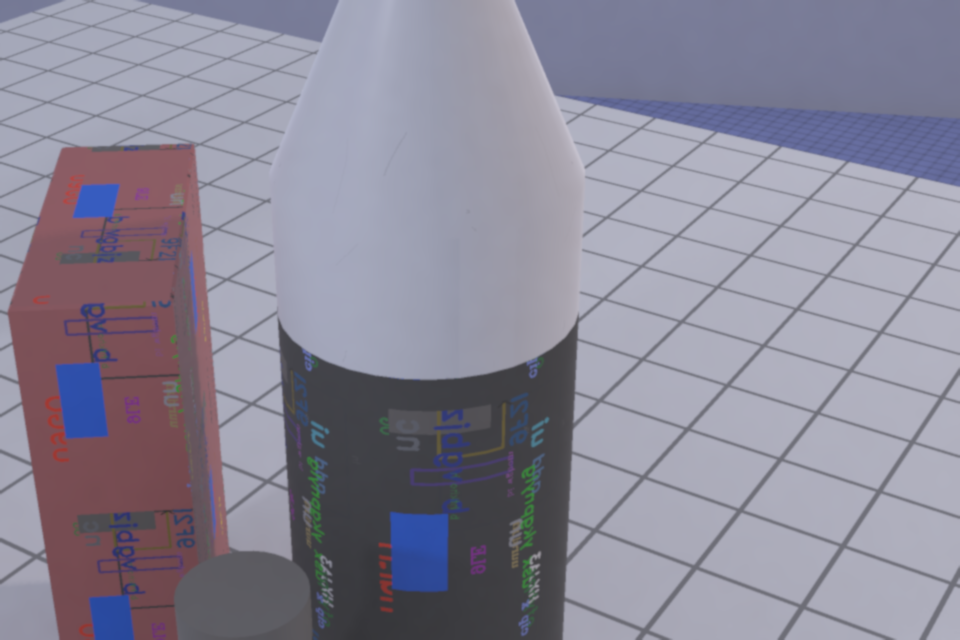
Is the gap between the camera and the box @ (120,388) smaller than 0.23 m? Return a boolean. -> False
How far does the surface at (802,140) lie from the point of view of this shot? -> From the viewpoint of this photo, the surface at (802,140) is 3.22 m away.
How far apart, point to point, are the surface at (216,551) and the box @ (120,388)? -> A straight line from the surface at (216,551) to the box @ (120,388) would be 0.11 m long.
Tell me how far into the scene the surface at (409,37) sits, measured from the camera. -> Seen from the camera, the surface at (409,37) lies at a depth of 0.33 m.
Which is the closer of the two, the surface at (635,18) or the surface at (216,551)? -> Of the surface at (635,18) and the surface at (216,551), the one in front from the camera's view is the surface at (216,551).
